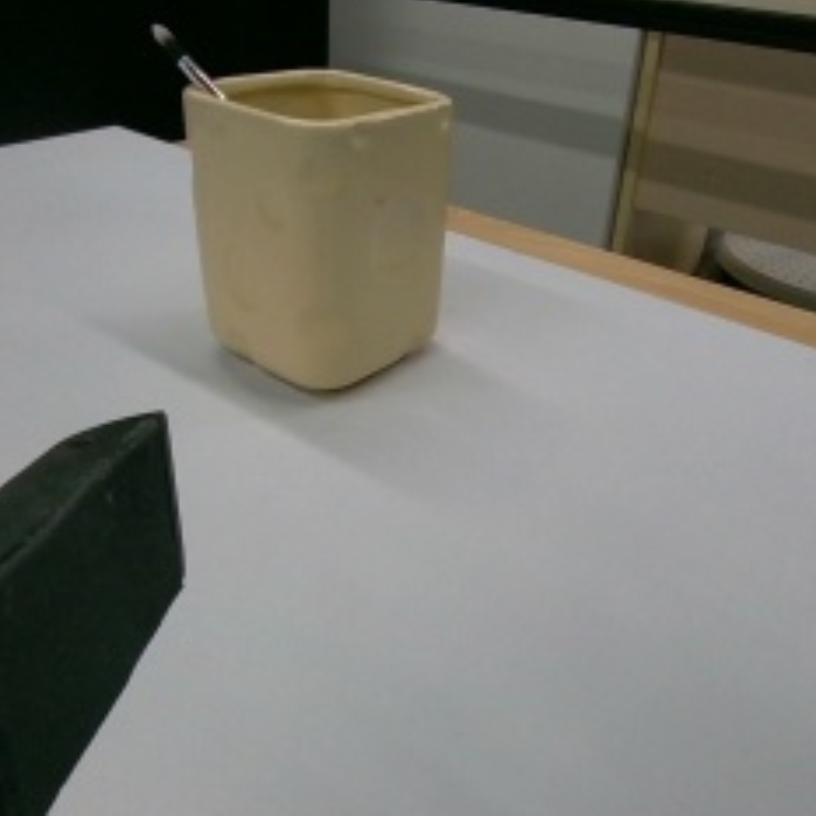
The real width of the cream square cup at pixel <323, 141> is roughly 9.6cm.
